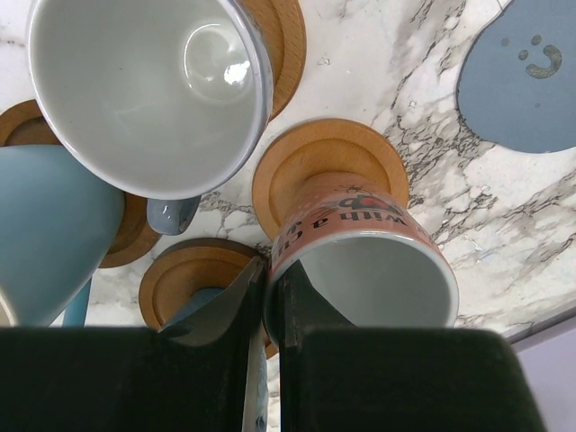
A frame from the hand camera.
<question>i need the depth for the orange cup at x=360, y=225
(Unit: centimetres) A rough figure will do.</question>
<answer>11 cm</answer>
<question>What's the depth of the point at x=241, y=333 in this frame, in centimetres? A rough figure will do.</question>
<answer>7 cm</answer>
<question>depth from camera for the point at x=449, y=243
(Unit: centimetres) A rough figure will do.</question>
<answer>22 cm</answer>
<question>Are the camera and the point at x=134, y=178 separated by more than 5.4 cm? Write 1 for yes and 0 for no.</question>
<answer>1</answer>
